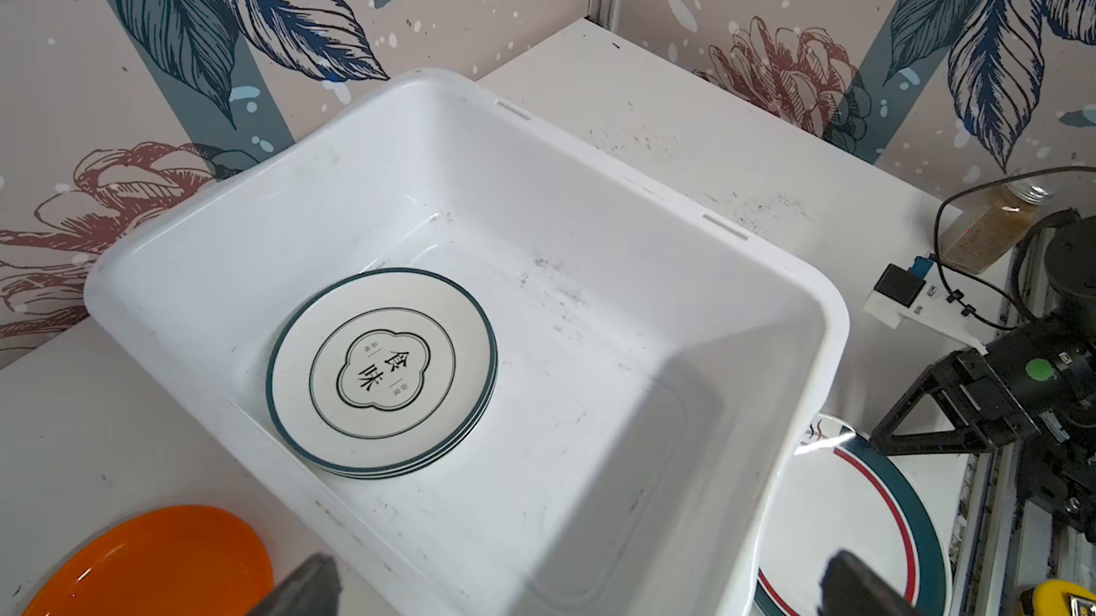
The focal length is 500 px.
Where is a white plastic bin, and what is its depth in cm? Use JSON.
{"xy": [559, 550], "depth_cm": 37.9}
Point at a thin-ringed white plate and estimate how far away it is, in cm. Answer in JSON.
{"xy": [849, 504], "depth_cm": 41.8}
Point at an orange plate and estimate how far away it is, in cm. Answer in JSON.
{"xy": [146, 597], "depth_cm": 33.1}
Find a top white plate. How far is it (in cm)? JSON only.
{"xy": [382, 372], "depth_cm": 43.3}
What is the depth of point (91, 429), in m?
0.39
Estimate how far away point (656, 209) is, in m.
0.40
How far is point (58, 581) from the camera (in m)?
0.32
